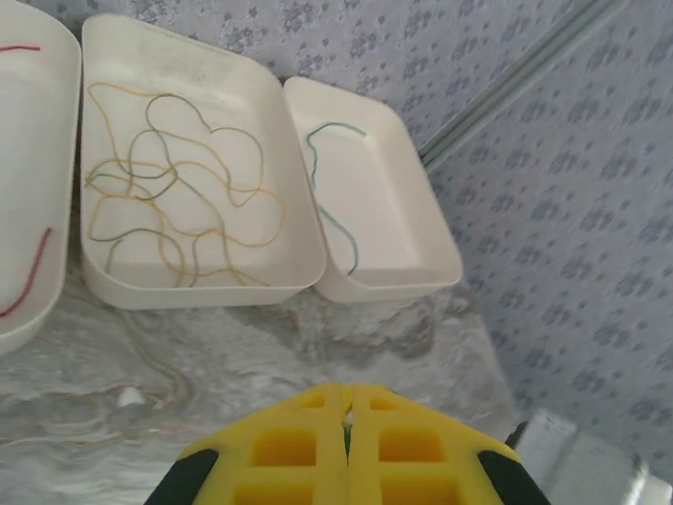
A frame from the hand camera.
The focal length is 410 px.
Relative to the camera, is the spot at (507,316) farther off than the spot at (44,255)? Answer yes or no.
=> yes
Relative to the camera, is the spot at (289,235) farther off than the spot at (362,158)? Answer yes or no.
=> no
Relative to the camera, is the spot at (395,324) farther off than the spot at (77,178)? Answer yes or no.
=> yes
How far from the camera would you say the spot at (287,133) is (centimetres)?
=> 57.8
